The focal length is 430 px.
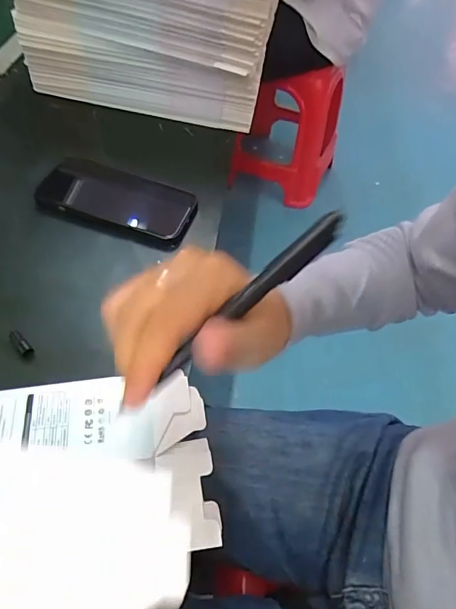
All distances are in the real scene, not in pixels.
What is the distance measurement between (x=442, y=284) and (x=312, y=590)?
31.6cm

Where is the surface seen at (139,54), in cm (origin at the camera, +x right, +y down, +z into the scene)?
(-9.7, -27.5, 48.1)

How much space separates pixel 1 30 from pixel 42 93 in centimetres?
39.8

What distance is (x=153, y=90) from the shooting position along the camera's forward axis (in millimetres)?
513

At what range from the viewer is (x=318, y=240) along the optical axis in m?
0.21

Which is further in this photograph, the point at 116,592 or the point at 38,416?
the point at 38,416

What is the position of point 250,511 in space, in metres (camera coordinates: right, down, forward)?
(0.022, 0.199, 0.412)

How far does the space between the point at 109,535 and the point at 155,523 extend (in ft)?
0.05

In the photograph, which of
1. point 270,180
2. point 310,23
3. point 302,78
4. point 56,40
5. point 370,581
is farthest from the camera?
point 270,180

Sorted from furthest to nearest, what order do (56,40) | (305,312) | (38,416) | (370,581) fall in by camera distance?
(56,40) → (370,581) → (38,416) → (305,312)

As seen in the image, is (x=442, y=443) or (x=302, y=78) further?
(x=302, y=78)

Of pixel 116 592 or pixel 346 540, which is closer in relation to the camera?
pixel 116 592

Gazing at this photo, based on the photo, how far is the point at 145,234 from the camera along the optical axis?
0.41m

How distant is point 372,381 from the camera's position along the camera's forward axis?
0.53 metres

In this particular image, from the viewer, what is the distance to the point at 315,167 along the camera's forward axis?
1554mm

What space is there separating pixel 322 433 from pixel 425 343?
0.592ft

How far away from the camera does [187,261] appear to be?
8.43 inches

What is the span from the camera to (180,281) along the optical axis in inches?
8.06

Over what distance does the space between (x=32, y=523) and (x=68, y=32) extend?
51.9cm

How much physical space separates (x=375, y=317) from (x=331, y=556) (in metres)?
0.23

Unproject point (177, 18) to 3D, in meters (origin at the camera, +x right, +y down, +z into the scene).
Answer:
(-0.052, -0.292, 0.444)

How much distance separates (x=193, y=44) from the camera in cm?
45.8

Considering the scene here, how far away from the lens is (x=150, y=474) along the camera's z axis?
16.7 cm
